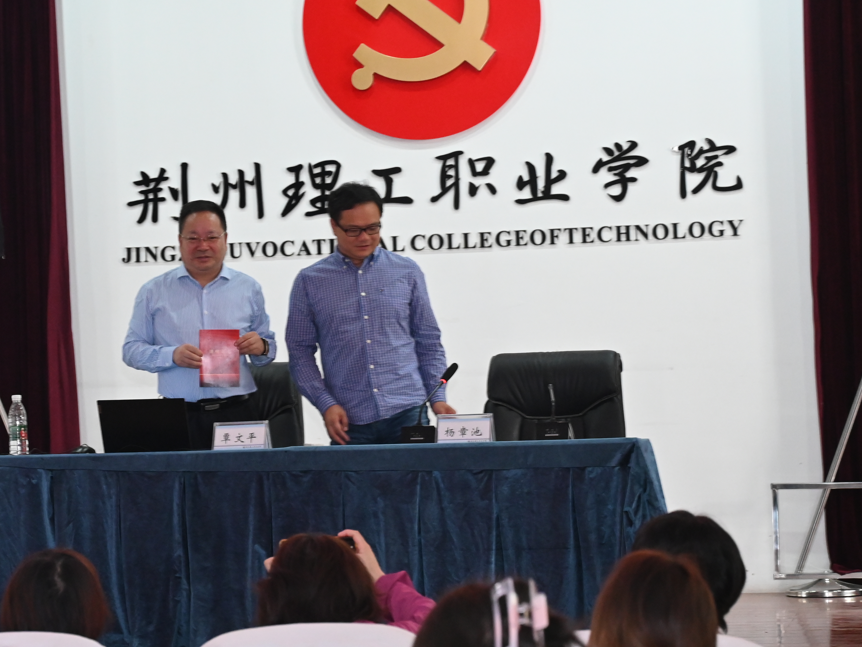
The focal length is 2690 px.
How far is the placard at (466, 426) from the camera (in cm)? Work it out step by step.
Edges: (436, 429), (494, 427)
Real span ≈ 20.3 cm
Apparent span = sqrt((494 - 436)^2 + (429 - 427)^2) = 58 px
Depth = focal length * real span / apparent span = 2690 * 20.3 / 58 = 941.5 cm
